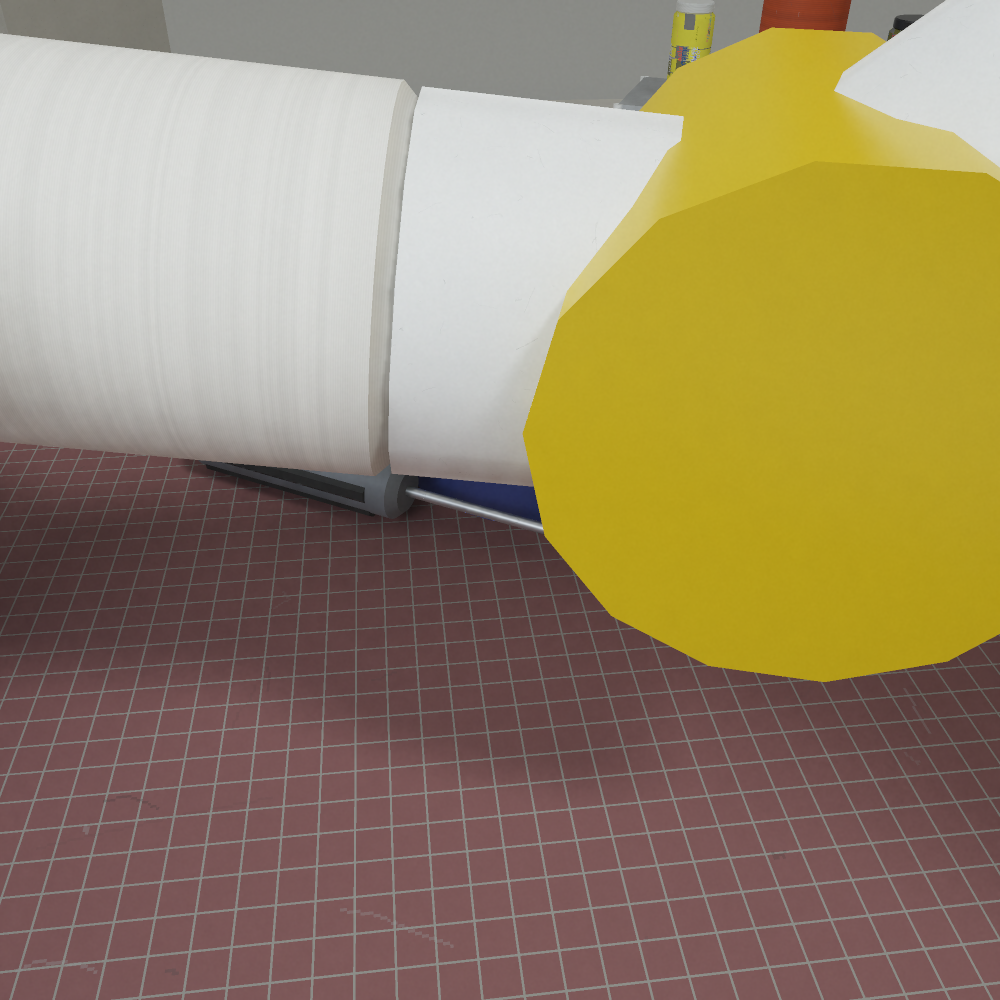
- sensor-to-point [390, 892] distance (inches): 7.8
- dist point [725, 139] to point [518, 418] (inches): 2.0
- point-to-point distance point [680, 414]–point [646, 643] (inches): 5.4
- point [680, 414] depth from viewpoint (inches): 5.2
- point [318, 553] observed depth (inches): 11.4
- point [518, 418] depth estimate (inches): 5.7
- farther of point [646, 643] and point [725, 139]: point [646, 643]
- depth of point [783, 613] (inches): 5.9
